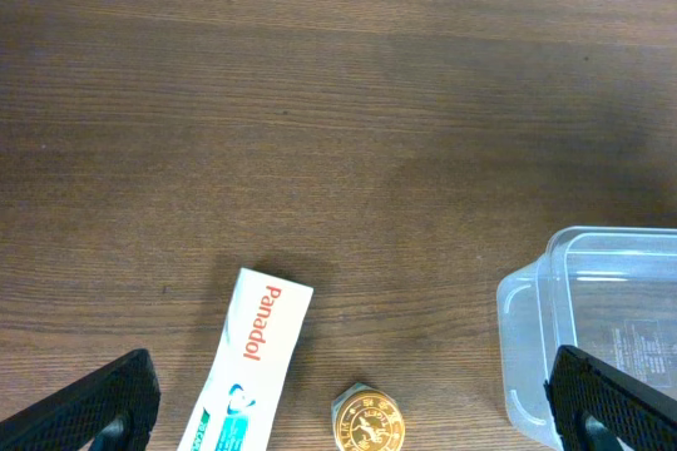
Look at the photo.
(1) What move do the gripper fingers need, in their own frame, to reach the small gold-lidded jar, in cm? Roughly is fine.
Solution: right by 1, down by 12, forward by 9
